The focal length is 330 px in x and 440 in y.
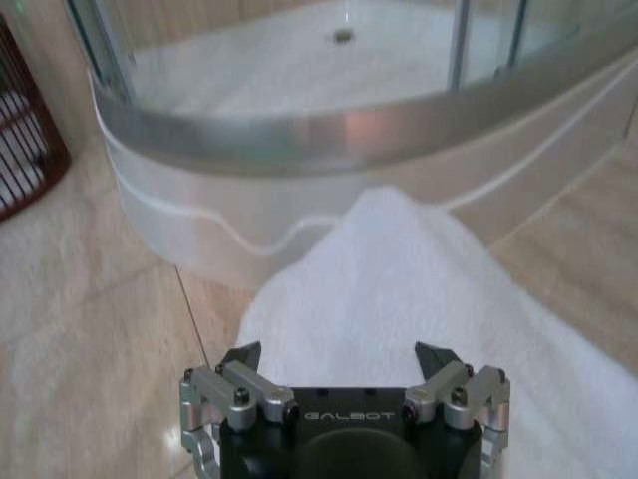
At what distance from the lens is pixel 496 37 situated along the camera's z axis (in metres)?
0.39
